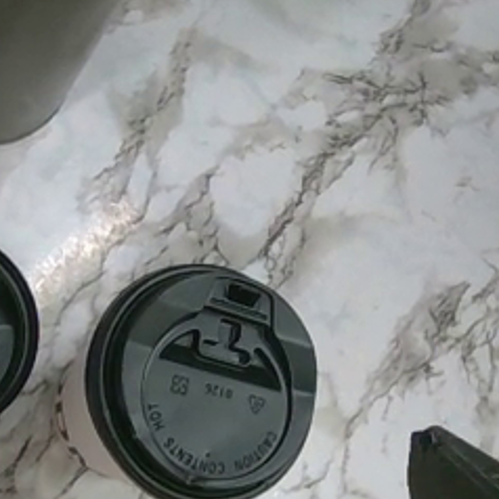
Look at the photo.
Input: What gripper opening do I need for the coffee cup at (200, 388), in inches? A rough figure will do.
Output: Around 3 inches
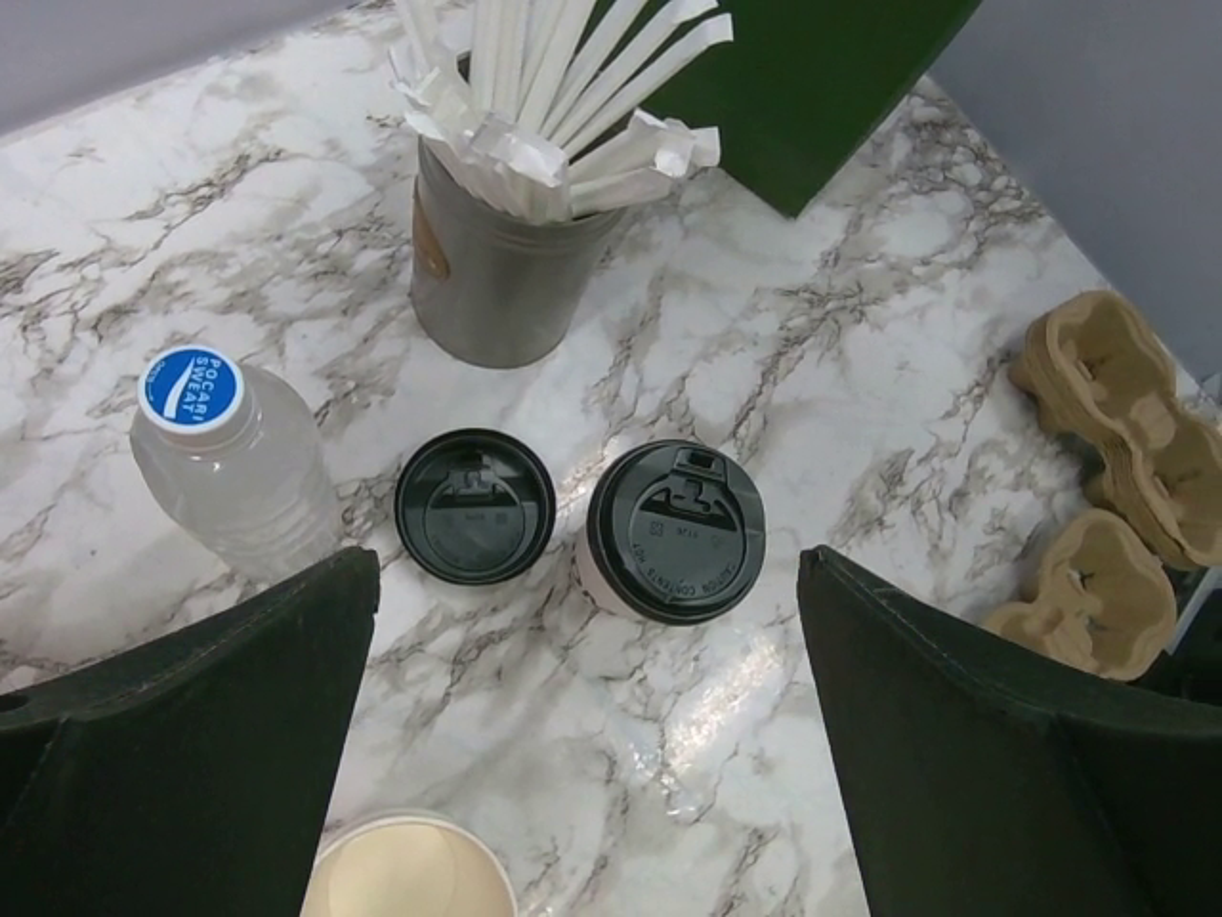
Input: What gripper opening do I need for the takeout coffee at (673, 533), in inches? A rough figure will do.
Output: Around 3 inches
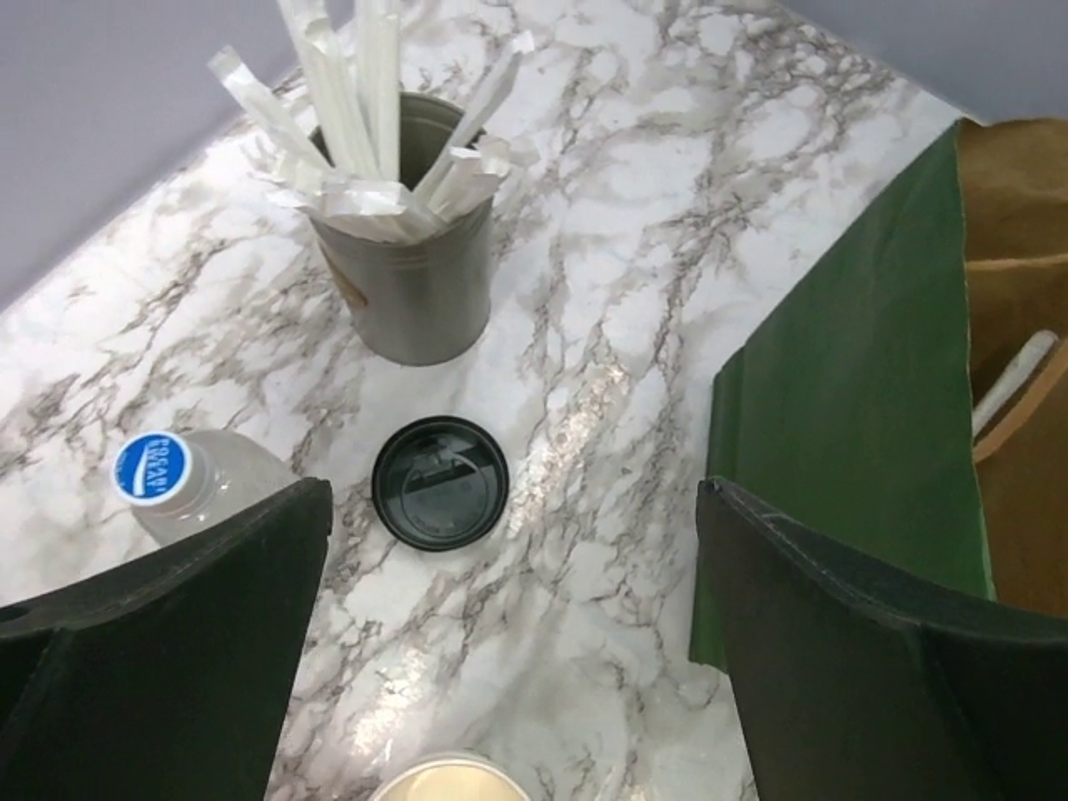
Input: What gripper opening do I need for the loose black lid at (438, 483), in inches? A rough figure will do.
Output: Around 4 inches
